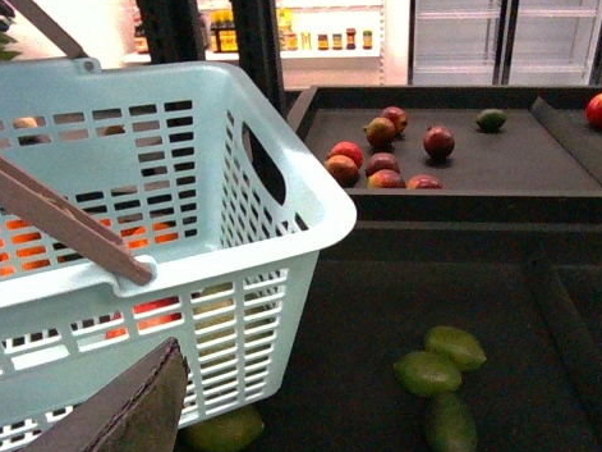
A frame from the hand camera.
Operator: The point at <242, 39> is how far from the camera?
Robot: ~0.828 m
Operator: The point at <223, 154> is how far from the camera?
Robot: ~0.497 m
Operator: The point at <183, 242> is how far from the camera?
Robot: ~0.552 m
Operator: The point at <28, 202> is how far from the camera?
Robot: ~0.212 m
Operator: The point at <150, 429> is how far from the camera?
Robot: ~0.087 m
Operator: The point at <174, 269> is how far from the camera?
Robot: ~0.253 m
